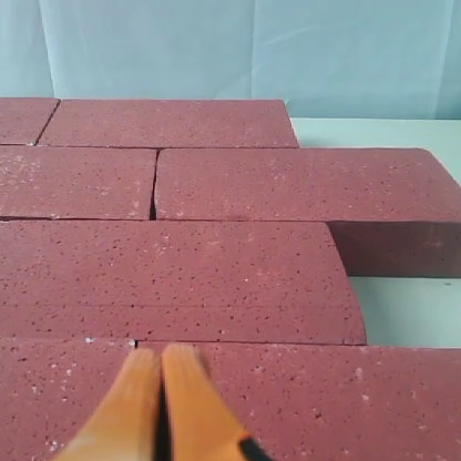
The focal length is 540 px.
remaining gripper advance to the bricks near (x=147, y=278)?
Still 8.1 in.
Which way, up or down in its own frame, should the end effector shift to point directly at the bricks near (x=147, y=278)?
Move down.
